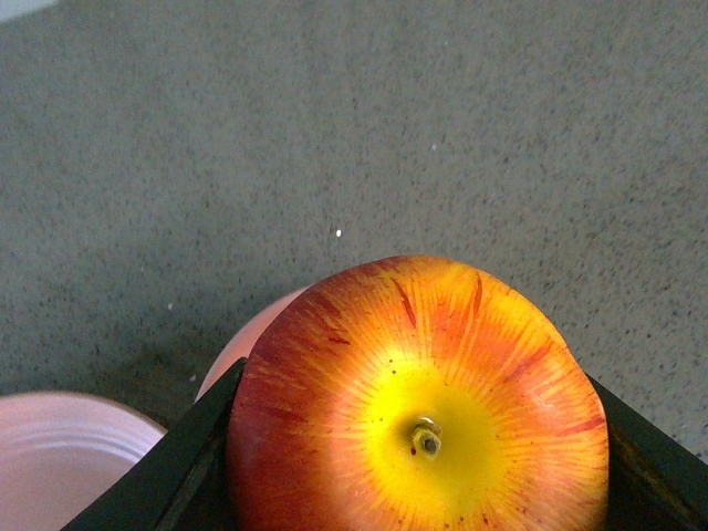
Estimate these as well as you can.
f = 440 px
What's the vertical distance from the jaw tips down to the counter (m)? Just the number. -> 0.127
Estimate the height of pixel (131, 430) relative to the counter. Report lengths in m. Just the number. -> 0.028
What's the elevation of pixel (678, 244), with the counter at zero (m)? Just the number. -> 0.000
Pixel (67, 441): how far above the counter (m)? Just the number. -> 0.016
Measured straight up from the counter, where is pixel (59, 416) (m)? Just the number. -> 0.025
